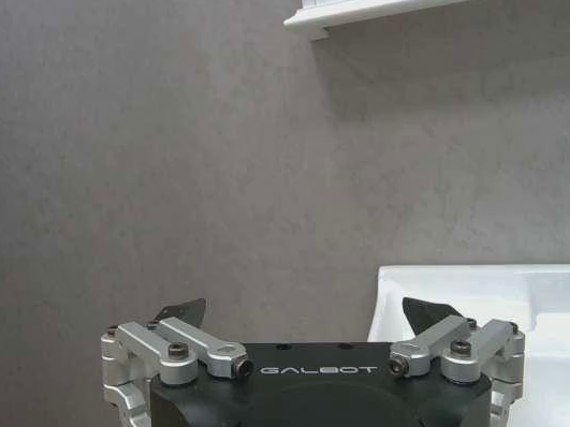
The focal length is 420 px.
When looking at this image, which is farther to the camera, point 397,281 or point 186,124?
point 186,124

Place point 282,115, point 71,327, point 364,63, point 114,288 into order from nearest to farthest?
point 364,63 < point 282,115 < point 114,288 < point 71,327

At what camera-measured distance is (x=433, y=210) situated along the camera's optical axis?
64.5 centimetres

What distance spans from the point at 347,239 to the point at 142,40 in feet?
1.602

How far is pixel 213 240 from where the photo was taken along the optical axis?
2.557 feet

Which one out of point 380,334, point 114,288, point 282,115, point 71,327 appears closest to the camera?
point 380,334

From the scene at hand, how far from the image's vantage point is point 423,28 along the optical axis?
0.581 meters

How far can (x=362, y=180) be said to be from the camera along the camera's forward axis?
665 millimetres

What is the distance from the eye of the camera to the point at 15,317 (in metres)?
1.000

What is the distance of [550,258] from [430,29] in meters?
0.372

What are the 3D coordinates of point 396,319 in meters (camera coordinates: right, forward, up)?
(0.162, 0.612, -0.153)

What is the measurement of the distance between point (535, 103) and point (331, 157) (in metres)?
0.291

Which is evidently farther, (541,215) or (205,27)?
(205,27)

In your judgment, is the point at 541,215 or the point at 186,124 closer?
the point at 541,215

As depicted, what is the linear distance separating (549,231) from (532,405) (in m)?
0.240

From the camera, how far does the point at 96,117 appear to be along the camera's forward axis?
0.785 meters

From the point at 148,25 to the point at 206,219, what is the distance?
0.348 metres

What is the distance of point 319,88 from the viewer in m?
0.646

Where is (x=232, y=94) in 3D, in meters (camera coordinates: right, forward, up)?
(-0.087, 0.694, 0.196)

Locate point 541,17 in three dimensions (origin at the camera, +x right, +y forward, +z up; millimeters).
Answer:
(332, 538, 254)

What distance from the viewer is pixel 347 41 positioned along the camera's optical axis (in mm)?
616

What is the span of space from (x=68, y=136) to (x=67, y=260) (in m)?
0.269

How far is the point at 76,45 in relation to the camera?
75.7 cm
